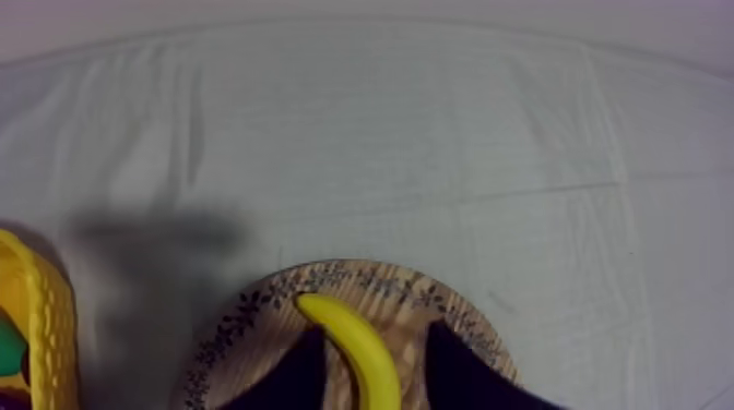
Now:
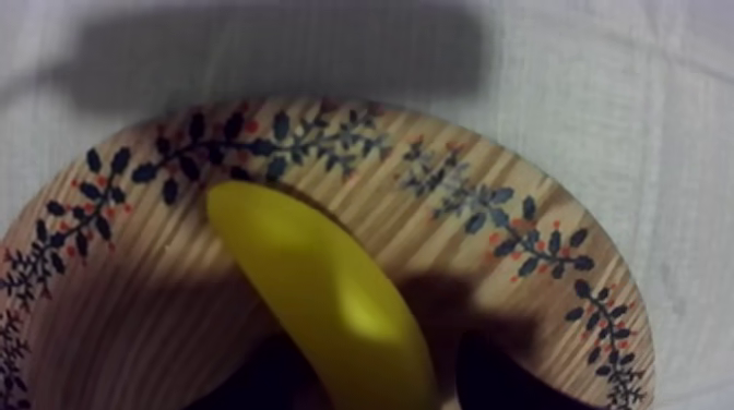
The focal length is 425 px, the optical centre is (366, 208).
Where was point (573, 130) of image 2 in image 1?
[441, 241]
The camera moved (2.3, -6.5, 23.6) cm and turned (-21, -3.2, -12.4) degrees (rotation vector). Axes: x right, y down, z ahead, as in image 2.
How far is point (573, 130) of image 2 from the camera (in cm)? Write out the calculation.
Same point in image 1: (441, 241)
Lens distortion: too large to triangulate
Depth by eye ≈ 13.9 cm
